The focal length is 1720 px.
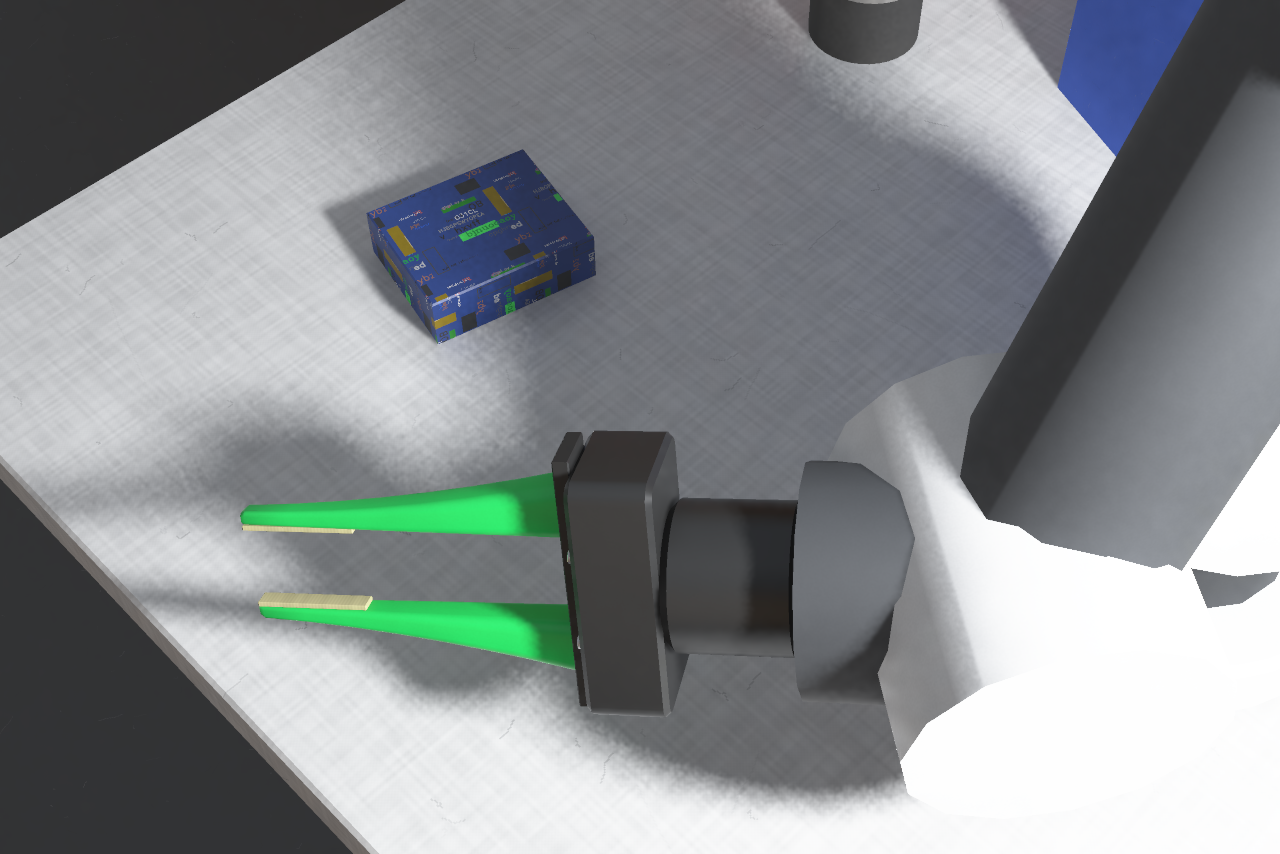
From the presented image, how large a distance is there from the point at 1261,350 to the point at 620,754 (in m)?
0.30

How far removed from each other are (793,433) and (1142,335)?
0.957 feet

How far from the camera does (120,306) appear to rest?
0.82 meters

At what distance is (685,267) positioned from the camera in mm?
830

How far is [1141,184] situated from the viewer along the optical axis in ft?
1.59

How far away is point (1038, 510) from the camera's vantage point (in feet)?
1.69

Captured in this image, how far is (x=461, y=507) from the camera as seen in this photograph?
0.59 metres

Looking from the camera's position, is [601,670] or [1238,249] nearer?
[1238,249]

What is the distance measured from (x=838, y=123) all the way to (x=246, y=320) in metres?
0.32

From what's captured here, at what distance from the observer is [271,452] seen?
0.76 meters

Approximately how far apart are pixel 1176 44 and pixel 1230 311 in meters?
0.36

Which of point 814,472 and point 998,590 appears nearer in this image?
point 998,590

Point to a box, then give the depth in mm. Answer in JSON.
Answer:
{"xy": [481, 245], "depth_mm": 802}

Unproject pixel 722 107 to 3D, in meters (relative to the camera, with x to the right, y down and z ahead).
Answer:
(0.043, -0.167, 0.900)

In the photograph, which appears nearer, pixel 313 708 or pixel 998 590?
pixel 998 590

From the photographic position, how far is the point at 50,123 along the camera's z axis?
1.99 m

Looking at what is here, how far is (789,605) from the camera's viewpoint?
55.8 cm

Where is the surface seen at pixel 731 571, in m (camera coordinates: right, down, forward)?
(0.030, 0.047, 0.561)
